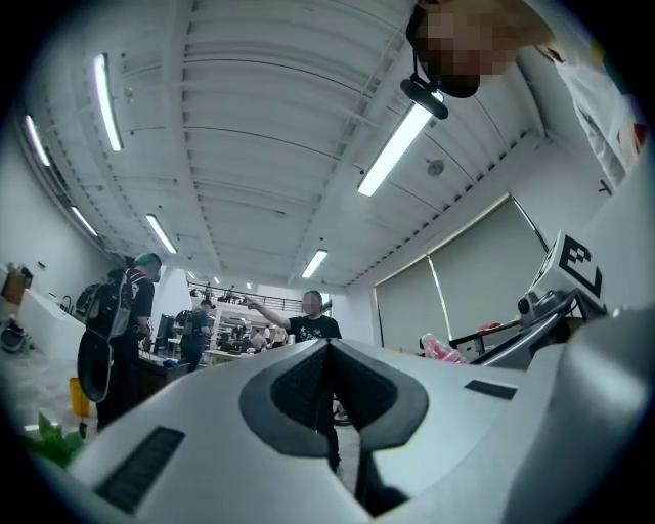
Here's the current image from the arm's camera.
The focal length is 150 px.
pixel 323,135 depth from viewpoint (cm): 132
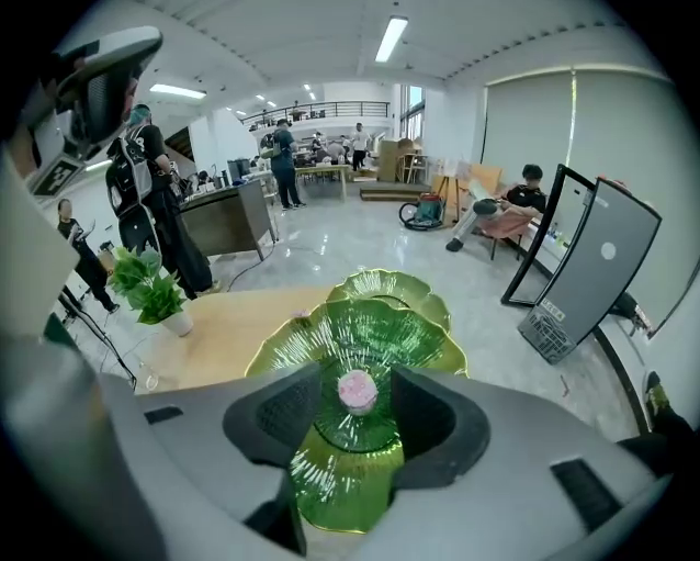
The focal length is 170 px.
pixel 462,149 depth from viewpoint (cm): 240
